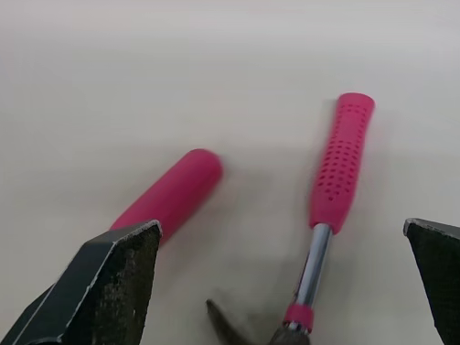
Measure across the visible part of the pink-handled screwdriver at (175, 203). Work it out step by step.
Physical size ≈ 2.3 cm
Endpoints: (155, 183), (190, 218)
Size in pixels = √((190 − 155)² + (218 − 183)²) = 49 px
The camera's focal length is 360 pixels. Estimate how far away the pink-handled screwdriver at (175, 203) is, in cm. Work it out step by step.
Distance = focal length × physical size / size in pixels = 360 × 2.3 / 49 = 16.9 cm
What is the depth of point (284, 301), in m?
0.147
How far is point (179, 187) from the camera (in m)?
0.165
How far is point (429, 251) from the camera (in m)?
0.088
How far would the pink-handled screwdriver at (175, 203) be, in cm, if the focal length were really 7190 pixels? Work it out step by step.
Distance = focal length × physical size / size in pixels = 7190 × 2.3 / 49 = 337.5 cm
